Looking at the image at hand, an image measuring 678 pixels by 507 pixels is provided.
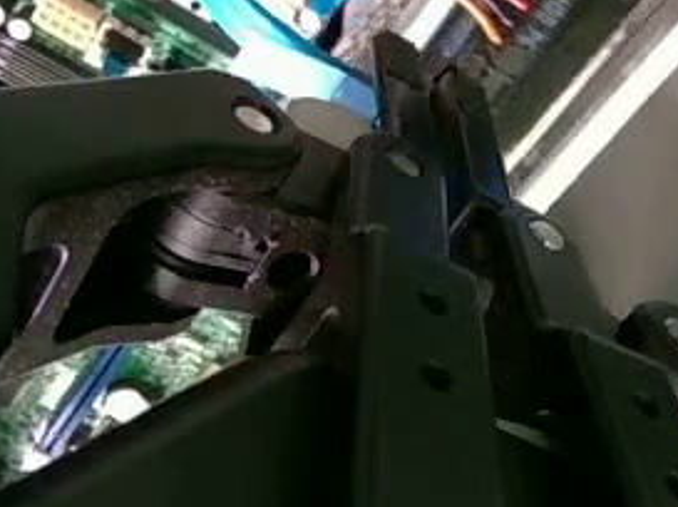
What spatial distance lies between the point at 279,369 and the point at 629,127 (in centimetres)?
24.1

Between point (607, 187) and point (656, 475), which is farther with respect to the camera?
point (607, 187)

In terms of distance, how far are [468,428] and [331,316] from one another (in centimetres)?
2.1

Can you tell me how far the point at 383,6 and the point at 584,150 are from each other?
0.197 feet

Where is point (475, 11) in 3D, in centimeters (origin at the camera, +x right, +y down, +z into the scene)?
(2.4, -4.3, 17.1)

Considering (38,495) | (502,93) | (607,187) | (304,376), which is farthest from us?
(607,187)

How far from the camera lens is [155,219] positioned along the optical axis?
0.356ft

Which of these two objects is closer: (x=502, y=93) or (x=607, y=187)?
(x=502, y=93)

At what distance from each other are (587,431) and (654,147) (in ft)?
0.697

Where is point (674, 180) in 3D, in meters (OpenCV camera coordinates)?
(0.093, -0.020, 0.270)

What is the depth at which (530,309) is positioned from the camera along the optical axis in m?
0.112

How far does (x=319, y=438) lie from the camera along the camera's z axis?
0.084 m

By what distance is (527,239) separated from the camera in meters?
0.125

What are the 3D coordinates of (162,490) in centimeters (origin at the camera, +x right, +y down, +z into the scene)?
(-1.3, 1.7, 7.3)

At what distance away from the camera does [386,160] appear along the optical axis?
0.391ft

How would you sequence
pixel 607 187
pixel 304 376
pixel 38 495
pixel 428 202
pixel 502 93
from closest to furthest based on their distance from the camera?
pixel 38 495, pixel 304 376, pixel 428 202, pixel 502 93, pixel 607 187

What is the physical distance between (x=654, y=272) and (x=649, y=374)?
16.6 cm

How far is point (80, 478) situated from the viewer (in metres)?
0.071

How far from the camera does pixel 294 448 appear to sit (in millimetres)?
82

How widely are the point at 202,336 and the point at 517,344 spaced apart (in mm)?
303

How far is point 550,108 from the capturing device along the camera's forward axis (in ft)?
0.611

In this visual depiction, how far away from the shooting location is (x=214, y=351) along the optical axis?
41.0cm

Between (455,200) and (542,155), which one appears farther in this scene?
(542,155)
